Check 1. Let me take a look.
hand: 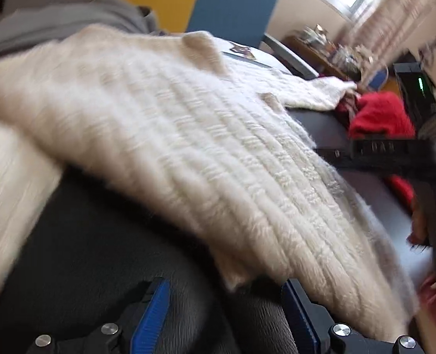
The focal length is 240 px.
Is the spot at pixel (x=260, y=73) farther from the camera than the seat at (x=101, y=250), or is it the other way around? Of the spot at pixel (x=260, y=73) and the seat at (x=101, y=250), the one sitting further away is the spot at pixel (x=260, y=73).
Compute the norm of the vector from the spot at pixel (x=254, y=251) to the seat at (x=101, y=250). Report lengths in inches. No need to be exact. The distance separating the spot at pixel (x=254, y=251) and the seat at (x=101, y=250) is roughly 4 inches.
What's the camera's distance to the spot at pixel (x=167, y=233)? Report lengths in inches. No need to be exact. The spot at pixel (x=167, y=233) is at a depth of 6 inches.
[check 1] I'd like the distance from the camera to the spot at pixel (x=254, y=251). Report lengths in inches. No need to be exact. The distance between the lens and the spot at pixel (x=254, y=251) is 5 inches.
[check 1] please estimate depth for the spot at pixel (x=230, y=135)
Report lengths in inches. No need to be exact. The depth at the spot at pixel (x=230, y=135) is 8 inches.
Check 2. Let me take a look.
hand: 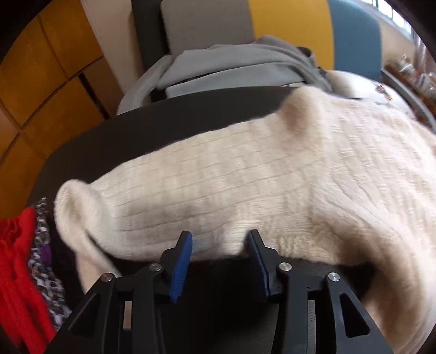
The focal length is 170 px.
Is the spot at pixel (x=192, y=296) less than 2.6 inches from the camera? no
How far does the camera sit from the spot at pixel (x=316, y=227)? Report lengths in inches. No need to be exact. The distance from the camera to the spot at pixel (x=316, y=227) is 5 inches.
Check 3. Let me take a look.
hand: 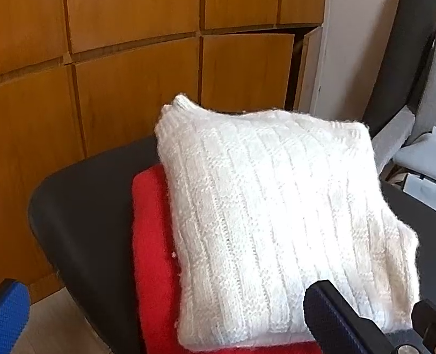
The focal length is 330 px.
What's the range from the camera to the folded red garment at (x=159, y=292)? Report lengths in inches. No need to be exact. The folded red garment at (x=159, y=292) appears at a camera distance of 11 inches.
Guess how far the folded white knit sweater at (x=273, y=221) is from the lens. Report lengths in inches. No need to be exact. Measured from the camera, the folded white knit sweater at (x=273, y=221) is 11 inches away.
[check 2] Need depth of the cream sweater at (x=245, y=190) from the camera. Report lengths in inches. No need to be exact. The depth of the cream sweater at (x=245, y=190) is 5 inches.
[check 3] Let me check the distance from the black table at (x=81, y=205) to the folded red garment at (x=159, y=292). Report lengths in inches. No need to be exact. From the black table at (x=81, y=205) to the folded red garment at (x=159, y=292) it is 11 inches.
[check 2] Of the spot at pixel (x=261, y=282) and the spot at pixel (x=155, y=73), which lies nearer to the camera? Depth-wise, of the spot at pixel (x=261, y=282) and the spot at pixel (x=155, y=73), the nearer is the spot at pixel (x=261, y=282).
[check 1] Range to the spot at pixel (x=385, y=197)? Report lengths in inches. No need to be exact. The spot at pixel (x=385, y=197) appears at a camera distance of 13 inches.
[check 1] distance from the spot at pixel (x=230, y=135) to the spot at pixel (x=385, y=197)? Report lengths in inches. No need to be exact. The estimated distance from the spot at pixel (x=385, y=197) to the spot at pixel (x=230, y=135) is 12 inches.
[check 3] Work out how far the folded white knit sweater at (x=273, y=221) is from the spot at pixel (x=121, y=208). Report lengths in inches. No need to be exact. The 3D distance between the folded white knit sweater at (x=273, y=221) and the spot at pixel (x=121, y=208) comes to 12 inches.
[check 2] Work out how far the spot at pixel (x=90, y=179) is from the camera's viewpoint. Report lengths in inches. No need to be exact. The spot at pixel (x=90, y=179) has a depth from the camera of 9 inches.
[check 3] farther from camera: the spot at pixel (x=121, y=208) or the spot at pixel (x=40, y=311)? Of the spot at pixel (x=121, y=208) and the spot at pixel (x=40, y=311), the one sitting further away is the spot at pixel (x=40, y=311).
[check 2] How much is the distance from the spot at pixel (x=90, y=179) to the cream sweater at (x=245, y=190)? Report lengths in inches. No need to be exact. Straight-line distance, the spot at pixel (x=90, y=179) to the cream sweater at (x=245, y=190): 10 inches.
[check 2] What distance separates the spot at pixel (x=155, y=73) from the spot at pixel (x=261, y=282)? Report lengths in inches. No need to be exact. The Euclidean distance from the spot at pixel (x=155, y=73) to the spot at pixel (x=261, y=282) measures 26 inches.
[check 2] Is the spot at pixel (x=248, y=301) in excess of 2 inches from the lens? yes
